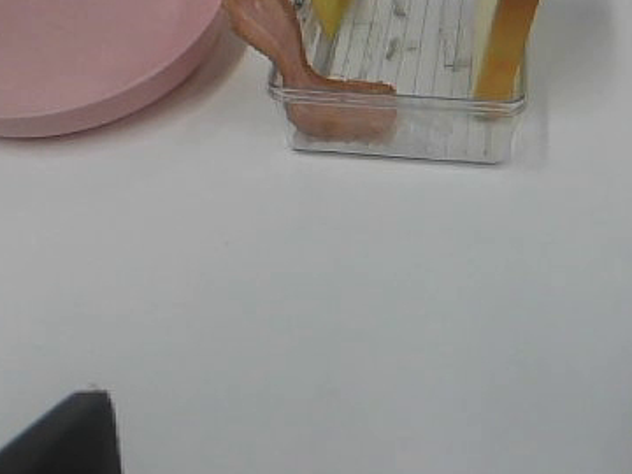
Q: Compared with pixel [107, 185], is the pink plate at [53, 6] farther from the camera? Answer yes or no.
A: yes
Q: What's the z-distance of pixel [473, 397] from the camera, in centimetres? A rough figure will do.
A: about 38 centimetres
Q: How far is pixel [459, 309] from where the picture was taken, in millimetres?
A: about 410 millimetres
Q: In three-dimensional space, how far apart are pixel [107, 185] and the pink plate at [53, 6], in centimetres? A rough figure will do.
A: about 16 centimetres
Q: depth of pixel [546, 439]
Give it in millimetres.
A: about 366 millimetres
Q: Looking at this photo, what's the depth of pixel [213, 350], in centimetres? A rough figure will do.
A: about 41 centimetres
